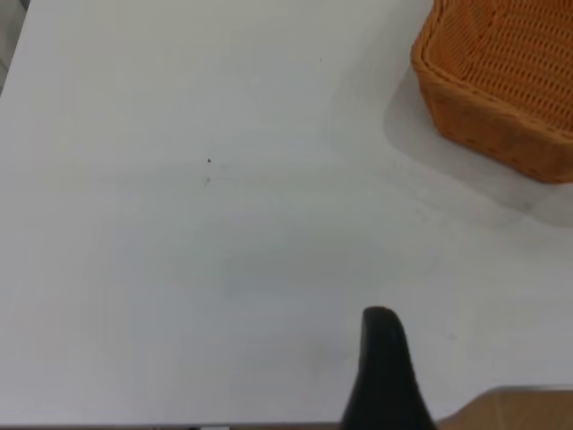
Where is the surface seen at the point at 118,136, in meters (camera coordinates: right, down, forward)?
(-0.165, -0.081, 0.523)

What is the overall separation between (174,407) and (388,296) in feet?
0.618

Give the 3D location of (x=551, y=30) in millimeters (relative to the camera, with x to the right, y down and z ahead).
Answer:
(258, -191, 550)

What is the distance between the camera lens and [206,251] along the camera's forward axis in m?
0.471

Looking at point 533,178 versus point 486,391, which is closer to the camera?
point 486,391

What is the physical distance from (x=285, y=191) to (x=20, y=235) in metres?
0.233

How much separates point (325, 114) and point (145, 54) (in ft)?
0.651

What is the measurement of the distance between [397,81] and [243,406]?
0.341 meters

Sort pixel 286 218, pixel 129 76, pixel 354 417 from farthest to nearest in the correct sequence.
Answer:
pixel 129 76
pixel 286 218
pixel 354 417

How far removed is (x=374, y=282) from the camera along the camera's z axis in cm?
45.7

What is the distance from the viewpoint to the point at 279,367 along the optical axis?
0.427m

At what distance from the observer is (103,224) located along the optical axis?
19.01 inches

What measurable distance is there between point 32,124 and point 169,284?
21.8cm

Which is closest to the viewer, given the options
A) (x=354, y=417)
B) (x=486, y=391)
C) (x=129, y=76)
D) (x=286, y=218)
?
(x=354, y=417)

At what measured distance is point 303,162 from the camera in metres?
0.509

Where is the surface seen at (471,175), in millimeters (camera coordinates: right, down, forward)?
(162, -42, 501)

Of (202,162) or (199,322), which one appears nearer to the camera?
(199,322)

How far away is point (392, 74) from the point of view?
0.553 meters

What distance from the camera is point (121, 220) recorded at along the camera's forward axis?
484 millimetres

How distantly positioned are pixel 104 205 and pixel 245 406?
0.217m

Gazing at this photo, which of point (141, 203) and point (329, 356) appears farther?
point (141, 203)

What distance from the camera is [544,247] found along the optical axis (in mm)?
469

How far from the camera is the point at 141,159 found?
0.512 metres
